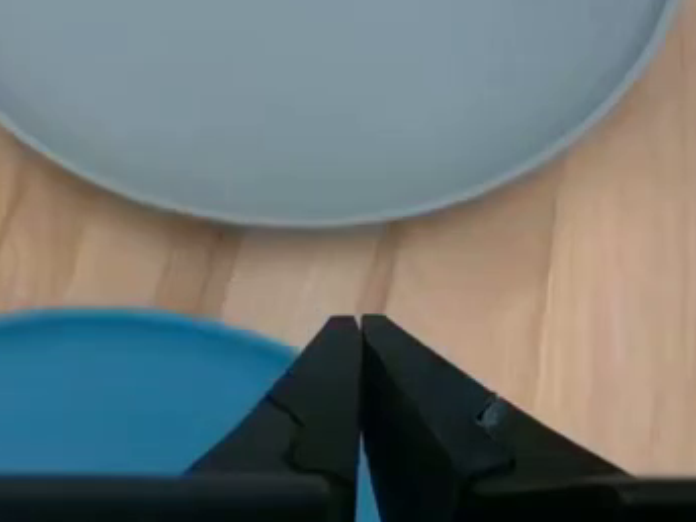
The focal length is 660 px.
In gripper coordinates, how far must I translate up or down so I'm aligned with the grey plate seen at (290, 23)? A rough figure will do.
4 cm up.
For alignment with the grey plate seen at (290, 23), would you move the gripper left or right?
Left.
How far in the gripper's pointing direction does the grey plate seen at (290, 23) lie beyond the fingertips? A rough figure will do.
Around 13 cm.
